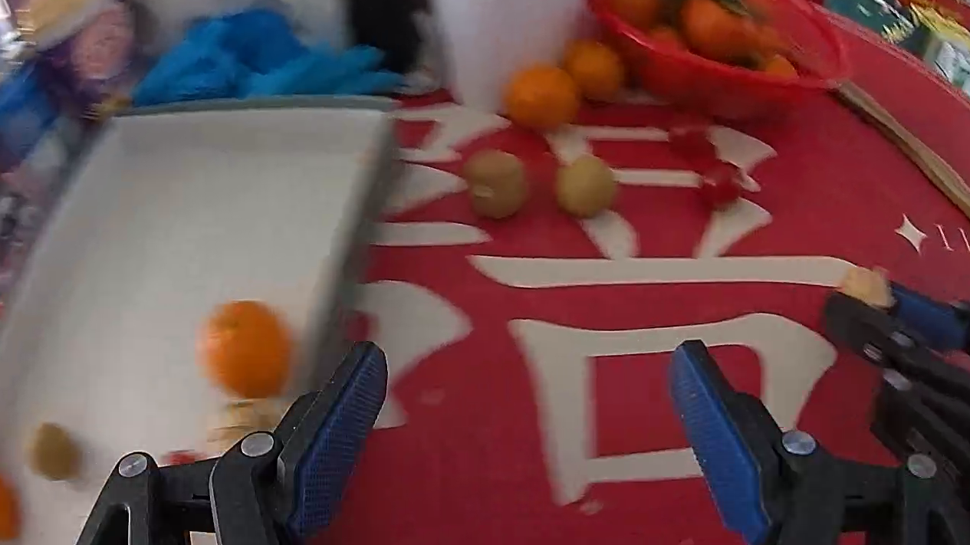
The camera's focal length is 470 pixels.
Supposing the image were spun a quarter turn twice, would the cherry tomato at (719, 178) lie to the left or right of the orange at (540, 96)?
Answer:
left
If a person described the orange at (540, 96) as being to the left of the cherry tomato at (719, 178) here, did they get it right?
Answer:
yes
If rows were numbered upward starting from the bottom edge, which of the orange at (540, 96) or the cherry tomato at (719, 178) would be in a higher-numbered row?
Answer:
the orange
